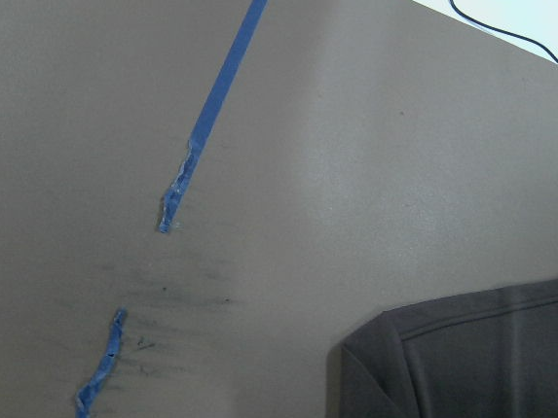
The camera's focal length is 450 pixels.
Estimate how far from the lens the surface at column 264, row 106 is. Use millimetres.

290 mm

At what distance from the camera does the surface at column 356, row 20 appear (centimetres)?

34.2 cm

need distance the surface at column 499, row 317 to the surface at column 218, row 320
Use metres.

0.167 m

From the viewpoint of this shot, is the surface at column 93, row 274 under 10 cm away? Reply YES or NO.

NO

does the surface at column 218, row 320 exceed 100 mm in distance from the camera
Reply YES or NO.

YES

